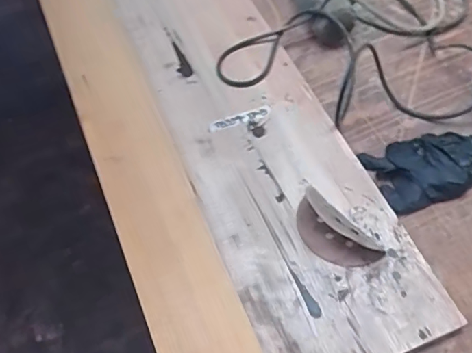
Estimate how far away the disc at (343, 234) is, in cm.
58.4
